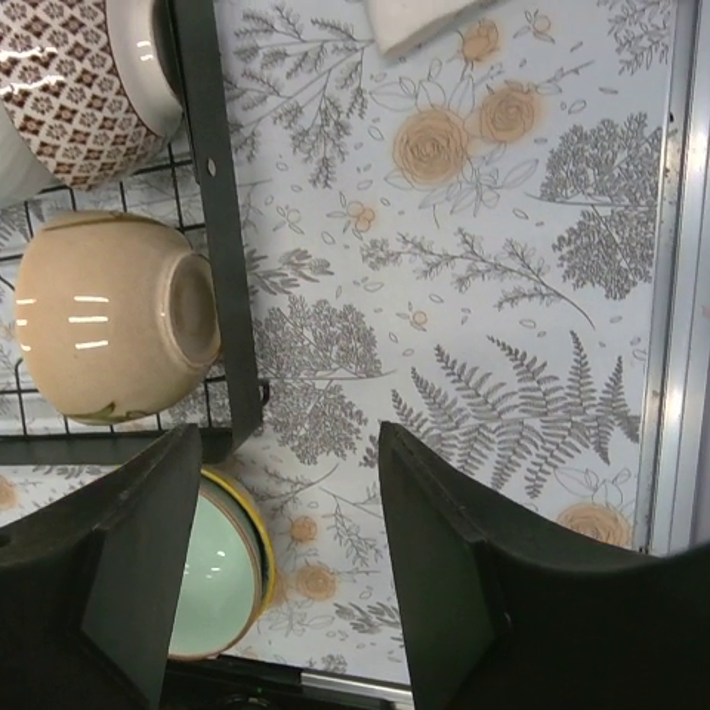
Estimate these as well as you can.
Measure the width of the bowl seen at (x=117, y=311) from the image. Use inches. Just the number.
3.8
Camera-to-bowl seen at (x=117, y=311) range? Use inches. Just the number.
10.3
